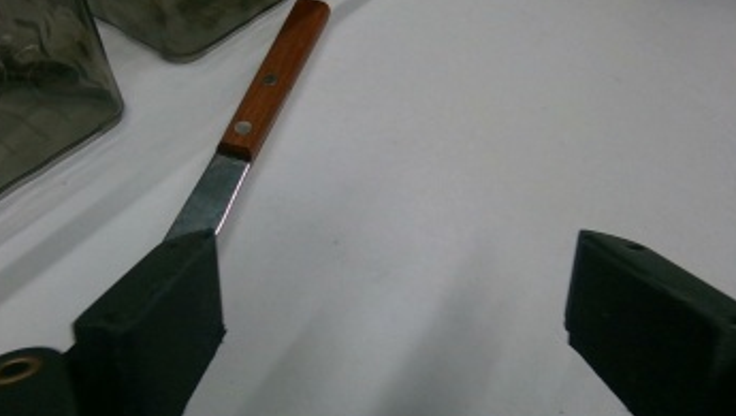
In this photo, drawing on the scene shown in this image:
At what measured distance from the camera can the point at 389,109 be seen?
0.19m

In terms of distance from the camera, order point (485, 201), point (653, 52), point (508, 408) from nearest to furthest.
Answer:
1. point (508, 408)
2. point (485, 201)
3. point (653, 52)

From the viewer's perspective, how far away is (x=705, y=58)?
24.5cm

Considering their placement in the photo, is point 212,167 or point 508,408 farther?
point 212,167

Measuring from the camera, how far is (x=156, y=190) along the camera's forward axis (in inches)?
6.07

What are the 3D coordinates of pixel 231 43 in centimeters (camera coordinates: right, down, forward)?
(-6.0, -7.2, 20.4)

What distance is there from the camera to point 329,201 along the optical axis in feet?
0.53

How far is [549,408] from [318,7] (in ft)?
0.59

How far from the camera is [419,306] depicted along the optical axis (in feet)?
0.47

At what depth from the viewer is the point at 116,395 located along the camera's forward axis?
59mm

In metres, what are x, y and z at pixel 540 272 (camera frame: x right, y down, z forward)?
(0.058, 0.021, 0.155)

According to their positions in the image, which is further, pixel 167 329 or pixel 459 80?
pixel 459 80

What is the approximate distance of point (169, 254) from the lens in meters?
0.08

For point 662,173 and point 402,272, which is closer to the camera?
point 402,272

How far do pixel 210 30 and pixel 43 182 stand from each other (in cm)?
8.8

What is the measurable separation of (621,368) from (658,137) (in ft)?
0.52

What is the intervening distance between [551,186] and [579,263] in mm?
96

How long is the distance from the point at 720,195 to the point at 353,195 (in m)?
0.15

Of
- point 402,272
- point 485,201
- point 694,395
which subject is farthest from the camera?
point 485,201

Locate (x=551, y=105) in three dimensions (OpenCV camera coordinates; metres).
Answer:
(0.080, -0.045, 0.207)

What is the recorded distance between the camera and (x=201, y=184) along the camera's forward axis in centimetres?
15.2

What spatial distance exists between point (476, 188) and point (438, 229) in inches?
0.99

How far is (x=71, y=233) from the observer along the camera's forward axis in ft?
0.46
